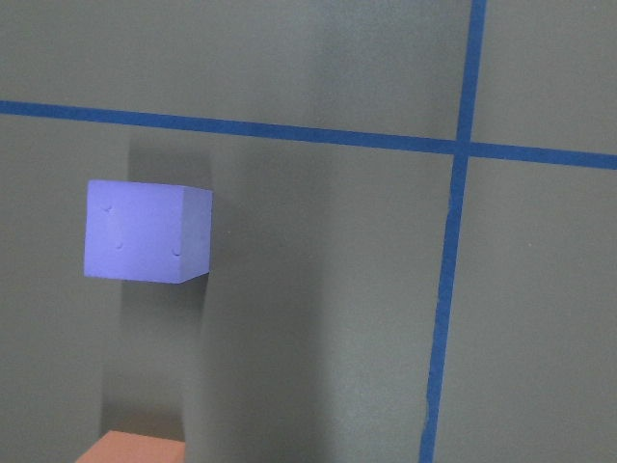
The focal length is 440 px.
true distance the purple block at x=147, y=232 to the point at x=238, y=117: 4.4 inches
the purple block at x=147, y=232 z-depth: 10.5 inches
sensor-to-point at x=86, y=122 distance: 13.3 inches
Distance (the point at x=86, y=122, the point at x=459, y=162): 10.9 inches
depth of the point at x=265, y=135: 12.7 inches
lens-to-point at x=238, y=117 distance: 12.8 inches
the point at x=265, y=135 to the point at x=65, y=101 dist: 6.2 inches
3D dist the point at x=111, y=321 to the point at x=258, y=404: 5.1 inches
